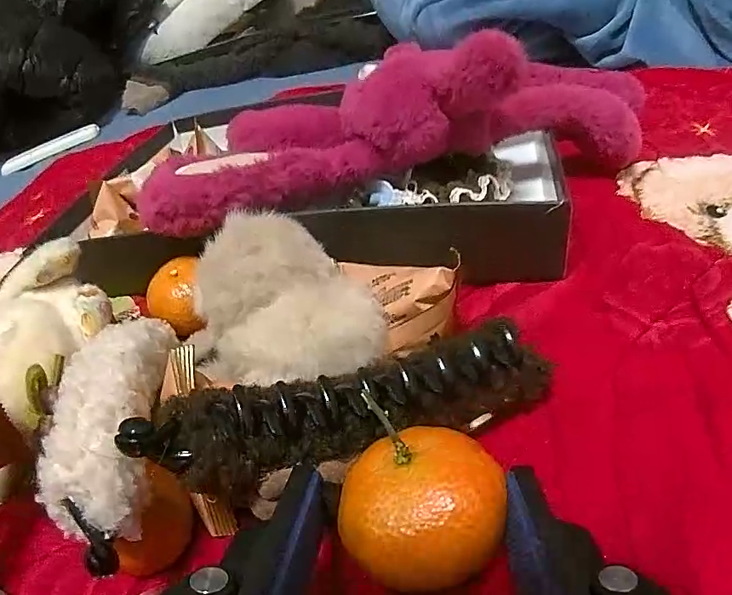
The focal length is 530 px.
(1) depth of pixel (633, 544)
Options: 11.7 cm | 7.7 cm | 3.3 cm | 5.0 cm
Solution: 11.7 cm
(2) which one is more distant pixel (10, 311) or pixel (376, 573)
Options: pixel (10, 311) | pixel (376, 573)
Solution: pixel (10, 311)
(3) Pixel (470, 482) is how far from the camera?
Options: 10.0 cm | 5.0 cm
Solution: 10.0 cm
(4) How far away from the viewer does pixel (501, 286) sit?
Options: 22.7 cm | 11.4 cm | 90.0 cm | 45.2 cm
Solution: 22.7 cm
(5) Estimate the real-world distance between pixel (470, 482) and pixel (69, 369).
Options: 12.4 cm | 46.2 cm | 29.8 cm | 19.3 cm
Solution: 12.4 cm
